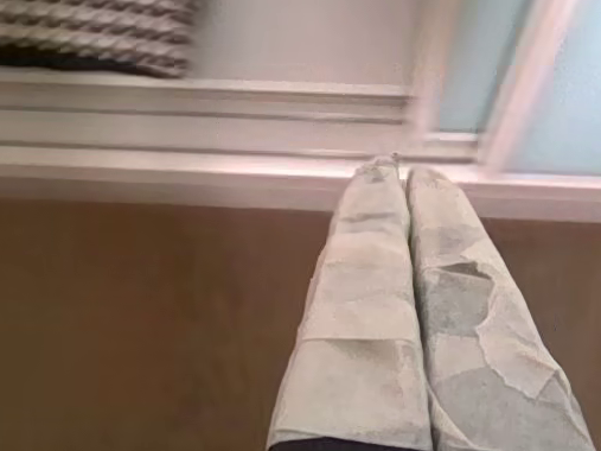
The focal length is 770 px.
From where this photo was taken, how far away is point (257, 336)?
80.0 cm

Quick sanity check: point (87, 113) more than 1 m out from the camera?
no

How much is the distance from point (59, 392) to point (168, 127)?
29.2 cm

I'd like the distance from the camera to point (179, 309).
81.3 cm

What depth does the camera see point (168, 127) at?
80.4 cm

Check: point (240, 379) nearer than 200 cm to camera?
yes

